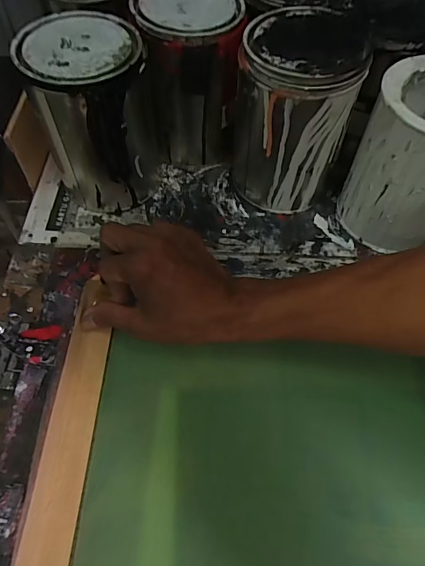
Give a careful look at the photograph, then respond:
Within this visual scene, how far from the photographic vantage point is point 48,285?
0.359 meters

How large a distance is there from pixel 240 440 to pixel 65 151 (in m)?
0.300

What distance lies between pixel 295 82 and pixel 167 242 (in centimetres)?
15.8

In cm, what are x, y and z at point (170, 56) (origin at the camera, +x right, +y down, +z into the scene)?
(-3.7, -20.1, 36.7)

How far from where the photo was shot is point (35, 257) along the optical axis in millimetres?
408

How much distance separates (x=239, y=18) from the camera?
370 millimetres

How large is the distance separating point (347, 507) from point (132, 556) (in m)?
0.157

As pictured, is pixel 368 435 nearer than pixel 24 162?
Yes

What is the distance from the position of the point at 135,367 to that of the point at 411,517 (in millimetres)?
239

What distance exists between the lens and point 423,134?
30.9 cm

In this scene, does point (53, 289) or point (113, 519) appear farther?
point (53, 289)

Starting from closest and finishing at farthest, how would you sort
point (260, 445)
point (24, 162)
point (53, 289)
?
point (260, 445) → point (53, 289) → point (24, 162)

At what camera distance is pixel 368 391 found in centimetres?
34.4

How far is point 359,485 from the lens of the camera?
309 mm

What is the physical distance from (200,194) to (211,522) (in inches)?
12.42

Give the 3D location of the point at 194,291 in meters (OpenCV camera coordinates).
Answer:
(-0.013, 0.006, 0.310)

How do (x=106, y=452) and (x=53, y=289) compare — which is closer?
(x=106, y=452)

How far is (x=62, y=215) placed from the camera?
0.438m

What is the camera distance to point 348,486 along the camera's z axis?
12.11 inches

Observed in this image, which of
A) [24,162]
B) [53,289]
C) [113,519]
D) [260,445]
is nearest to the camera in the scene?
[113,519]

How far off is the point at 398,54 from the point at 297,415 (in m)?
0.321

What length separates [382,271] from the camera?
0.292m

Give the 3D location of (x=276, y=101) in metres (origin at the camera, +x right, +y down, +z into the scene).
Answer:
(0.052, -0.148, 0.335)
